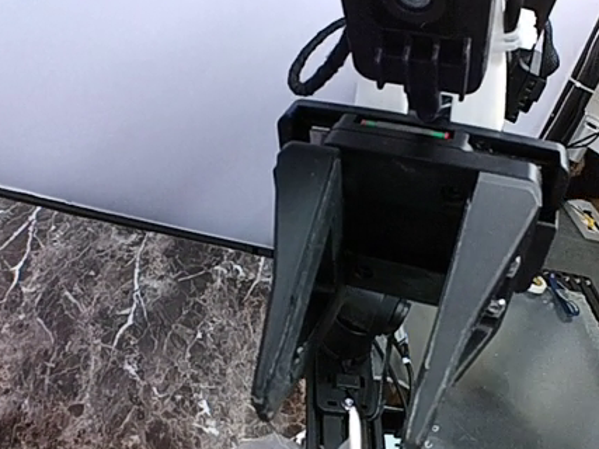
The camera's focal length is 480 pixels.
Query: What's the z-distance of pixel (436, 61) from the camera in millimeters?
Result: The camera is 119 mm from pixel (436, 61).
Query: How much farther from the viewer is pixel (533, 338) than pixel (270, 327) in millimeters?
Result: My estimate is 543 mm.
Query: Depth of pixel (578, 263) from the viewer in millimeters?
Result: 2347 mm from the camera.
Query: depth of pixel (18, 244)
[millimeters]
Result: Looks like 574 mm.
